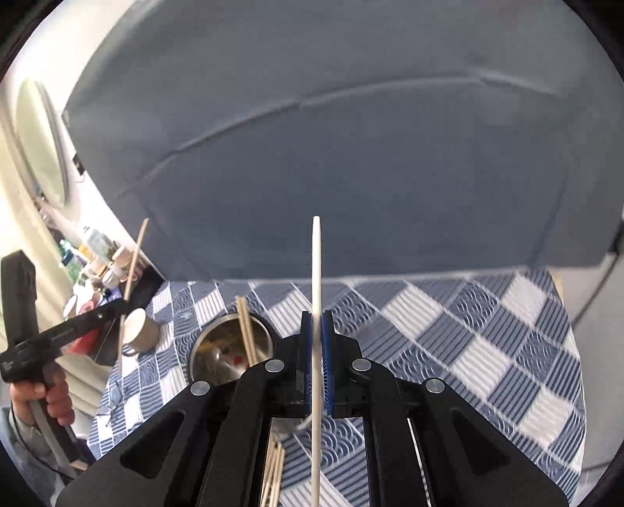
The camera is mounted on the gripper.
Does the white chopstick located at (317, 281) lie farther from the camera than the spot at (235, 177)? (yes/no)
No
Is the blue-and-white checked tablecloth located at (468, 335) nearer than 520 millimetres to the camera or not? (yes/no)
Yes
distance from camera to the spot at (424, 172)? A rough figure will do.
257 millimetres
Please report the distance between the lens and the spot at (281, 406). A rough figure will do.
66 millimetres
